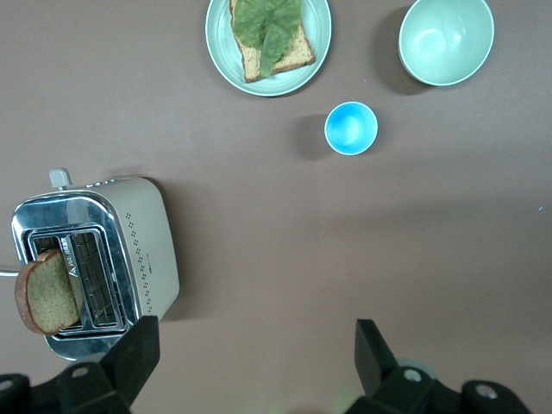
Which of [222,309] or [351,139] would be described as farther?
[222,309]

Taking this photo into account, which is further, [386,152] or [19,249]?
[386,152]

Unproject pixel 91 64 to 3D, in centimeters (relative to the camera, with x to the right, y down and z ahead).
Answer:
(-32.0, -25.0, 56.6)

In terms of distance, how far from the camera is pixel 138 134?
0.588m

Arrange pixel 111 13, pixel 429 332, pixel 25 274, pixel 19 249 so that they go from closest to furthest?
pixel 25 274
pixel 19 249
pixel 111 13
pixel 429 332

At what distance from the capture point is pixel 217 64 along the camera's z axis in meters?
0.532

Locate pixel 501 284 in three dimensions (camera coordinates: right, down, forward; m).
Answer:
(0.412, 0.136, 0.613)

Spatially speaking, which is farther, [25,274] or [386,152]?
[386,152]

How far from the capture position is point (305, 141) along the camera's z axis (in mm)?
578

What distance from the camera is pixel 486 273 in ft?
2.003

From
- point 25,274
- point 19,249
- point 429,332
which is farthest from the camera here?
point 429,332

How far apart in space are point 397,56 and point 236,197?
1.176 feet

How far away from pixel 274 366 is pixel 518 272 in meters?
0.496

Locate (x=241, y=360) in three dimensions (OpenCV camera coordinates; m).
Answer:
(-0.076, 0.304, 0.673)

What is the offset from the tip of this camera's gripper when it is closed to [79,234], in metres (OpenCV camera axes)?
(-0.261, -0.030, 0.288)

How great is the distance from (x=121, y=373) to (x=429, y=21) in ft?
1.992

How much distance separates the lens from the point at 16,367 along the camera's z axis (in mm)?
692

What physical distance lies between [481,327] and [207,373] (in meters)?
0.548

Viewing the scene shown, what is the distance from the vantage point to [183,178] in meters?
0.601

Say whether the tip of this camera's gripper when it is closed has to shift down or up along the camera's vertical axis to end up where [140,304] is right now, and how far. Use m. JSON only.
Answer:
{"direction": "down", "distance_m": 0.071}

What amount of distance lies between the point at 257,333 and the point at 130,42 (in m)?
0.572

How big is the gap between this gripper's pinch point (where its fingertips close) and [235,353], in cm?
55.9

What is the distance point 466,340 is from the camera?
0.640 metres

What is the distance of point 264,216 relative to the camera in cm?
60.8

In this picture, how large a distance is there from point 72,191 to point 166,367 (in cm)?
43.0

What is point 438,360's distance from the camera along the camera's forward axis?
0.652 metres

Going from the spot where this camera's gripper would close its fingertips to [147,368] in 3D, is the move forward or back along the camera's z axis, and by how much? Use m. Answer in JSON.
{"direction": "back", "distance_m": 0.025}
